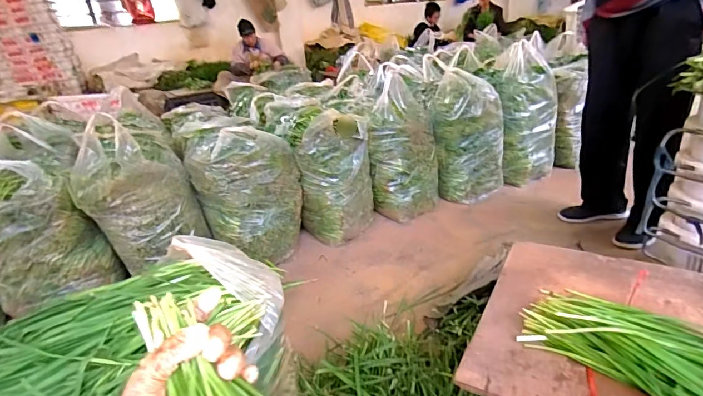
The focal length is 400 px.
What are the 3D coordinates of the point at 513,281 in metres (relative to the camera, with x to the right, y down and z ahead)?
(0.299, 0.155, 0.747)

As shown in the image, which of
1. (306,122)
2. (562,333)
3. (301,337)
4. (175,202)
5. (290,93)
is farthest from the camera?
(290,93)

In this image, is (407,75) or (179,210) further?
(407,75)

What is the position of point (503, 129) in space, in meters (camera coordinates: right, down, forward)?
(0.665, -0.299, 1.769)

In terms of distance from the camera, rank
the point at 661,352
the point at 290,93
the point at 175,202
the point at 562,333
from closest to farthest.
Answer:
the point at 661,352
the point at 562,333
the point at 175,202
the point at 290,93

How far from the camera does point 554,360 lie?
58.0 centimetres

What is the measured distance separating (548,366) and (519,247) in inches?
12.33

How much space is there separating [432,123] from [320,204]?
59.9 cm

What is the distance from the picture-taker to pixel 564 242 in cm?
146.0

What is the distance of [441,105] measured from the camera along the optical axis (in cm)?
168.5

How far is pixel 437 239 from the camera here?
158.0cm

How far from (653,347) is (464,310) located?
556mm

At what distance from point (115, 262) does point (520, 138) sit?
170.2cm

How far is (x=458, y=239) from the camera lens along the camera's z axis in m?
1.568

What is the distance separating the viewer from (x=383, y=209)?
1705 mm

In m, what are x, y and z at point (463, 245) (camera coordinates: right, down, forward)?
(0.423, 0.180, 1.523)

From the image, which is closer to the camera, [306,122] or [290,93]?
[306,122]

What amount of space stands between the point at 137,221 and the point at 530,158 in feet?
5.377

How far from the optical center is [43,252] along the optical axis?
3.987 feet

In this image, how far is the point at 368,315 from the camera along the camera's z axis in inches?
49.35

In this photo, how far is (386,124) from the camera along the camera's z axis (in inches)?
62.64

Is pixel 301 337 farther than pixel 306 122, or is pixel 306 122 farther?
pixel 306 122

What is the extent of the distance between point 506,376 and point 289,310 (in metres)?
0.820
